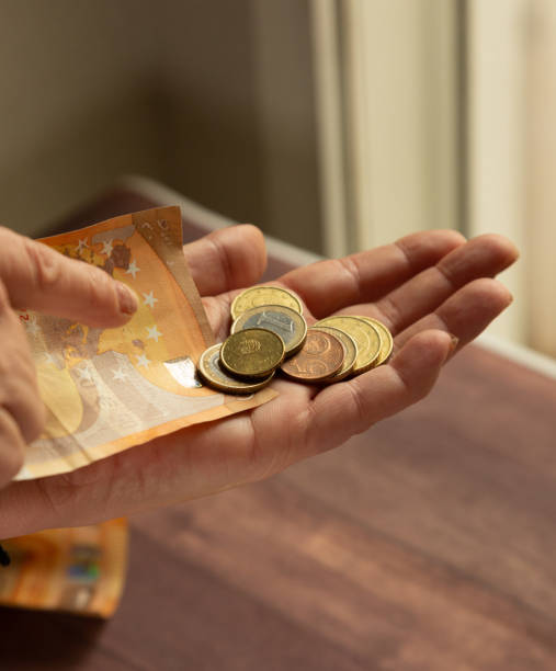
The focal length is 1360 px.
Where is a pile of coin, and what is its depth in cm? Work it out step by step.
Position in the image: (291, 343)
Edge pixels: (205, 350), (392, 339)
Size in the image = sqrt((392 - 205)^2 + (350 - 339)^2) = 187 px
True size ≈ 5.9 cm
Depth = focal length * true size / size in the image = 1360 * 5.9 / 187 = 42.9 cm
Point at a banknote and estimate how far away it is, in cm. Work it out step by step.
Position in the image: (126, 356)
Edge pixels: (87, 464), (168, 207)
Size in the image = sqrt((168 - 87)^2 + (464 - 207)^2) = 269 px
True size ≈ 8.4 cm
Depth = focal length * true size / size in the image = 1360 * 8.4 / 269 = 42.5 cm
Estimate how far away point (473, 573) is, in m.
0.509
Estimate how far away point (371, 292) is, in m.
0.454
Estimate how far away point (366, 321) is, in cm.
43.3
